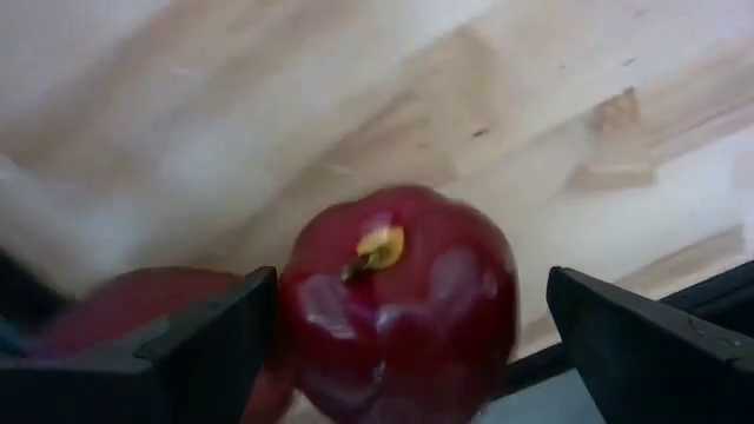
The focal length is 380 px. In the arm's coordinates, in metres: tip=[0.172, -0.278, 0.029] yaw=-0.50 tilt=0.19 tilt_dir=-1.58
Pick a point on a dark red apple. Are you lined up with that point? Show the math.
Dark red apple: at (401, 299)
Going straight down, the gripper lands at: (415, 282)
Offset right in the picture: about -0.007 m
Offset up in the picture: about 0.010 m (as if seen from straight overhead; perspective puts the point's pixel below the landing spot)
Picture right, in the arm's axes = (cos(yaw), sin(yaw)) = (cos(-0.50), sin(-0.50)) = (0.878, -0.479)
Picture up, in the arm's axes = (-sin(yaw), cos(yaw)) = (0.479, 0.878)
Move = offset right * picture right + offset up * picture up = -0.007 * (0.878, -0.479) + 0.010 * (0.479, 0.878) = (-0.001, 0.012) m
Goal = tip + move = (0.172, -0.278) + (-0.001, 0.012) = (0.171, -0.266) m
Length of the move = sqrt((-0.001)^2 + 0.012^2) = 0.012 m
Lined up (within 0.02 m)? 0.012 < 0.02, so yes
